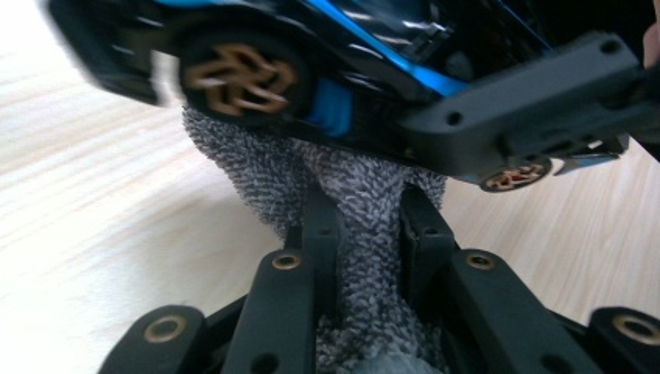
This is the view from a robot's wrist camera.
closer one (the bronze-spoked wheel at (243, 74), the grey fuzzy cloth at (273, 167)) = bronze-spoked wheel
depth of the car at (312, 70) (cm) = 5.5
the bronze-spoked wheel at (243, 74) - width (cm) = 1.9
